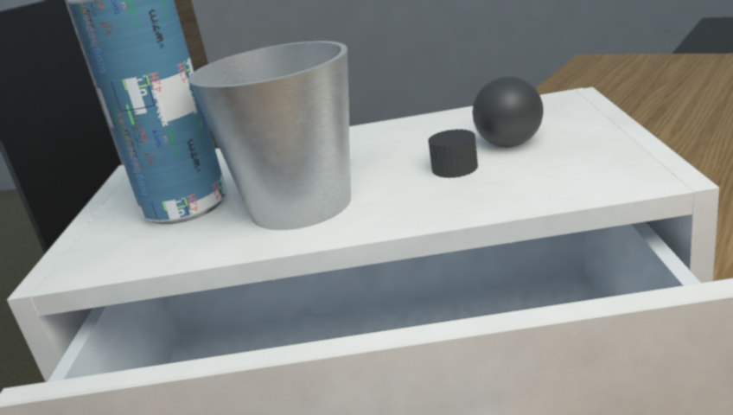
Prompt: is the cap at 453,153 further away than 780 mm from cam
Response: no

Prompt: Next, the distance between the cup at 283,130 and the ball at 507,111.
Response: 138 mm

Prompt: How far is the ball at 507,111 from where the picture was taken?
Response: 385 mm

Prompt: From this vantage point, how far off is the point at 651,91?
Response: 1203 mm

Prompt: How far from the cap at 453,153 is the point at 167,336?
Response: 245 mm

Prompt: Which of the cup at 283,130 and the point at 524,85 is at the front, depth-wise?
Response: the cup at 283,130

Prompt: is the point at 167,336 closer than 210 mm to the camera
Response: no

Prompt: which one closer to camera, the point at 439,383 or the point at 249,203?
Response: the point at 439,383

